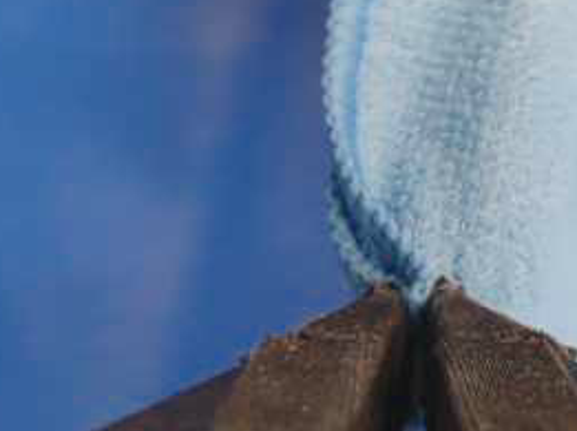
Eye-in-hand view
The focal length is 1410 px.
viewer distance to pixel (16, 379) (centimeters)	23
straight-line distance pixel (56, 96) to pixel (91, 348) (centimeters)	5
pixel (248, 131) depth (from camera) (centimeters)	24
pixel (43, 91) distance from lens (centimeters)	25
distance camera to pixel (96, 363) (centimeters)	23
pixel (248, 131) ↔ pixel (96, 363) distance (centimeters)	5
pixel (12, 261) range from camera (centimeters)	24
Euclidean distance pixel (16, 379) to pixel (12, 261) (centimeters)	2
